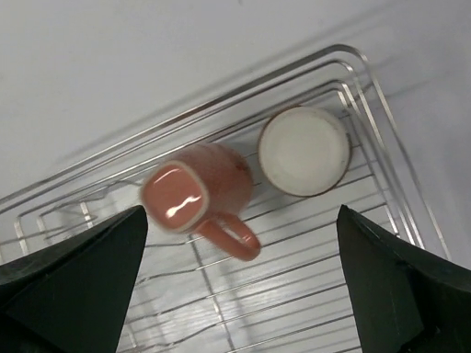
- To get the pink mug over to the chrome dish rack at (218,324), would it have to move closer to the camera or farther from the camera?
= farther
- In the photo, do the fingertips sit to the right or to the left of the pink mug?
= right
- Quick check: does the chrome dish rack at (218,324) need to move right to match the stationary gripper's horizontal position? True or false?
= true
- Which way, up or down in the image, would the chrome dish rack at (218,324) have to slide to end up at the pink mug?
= up
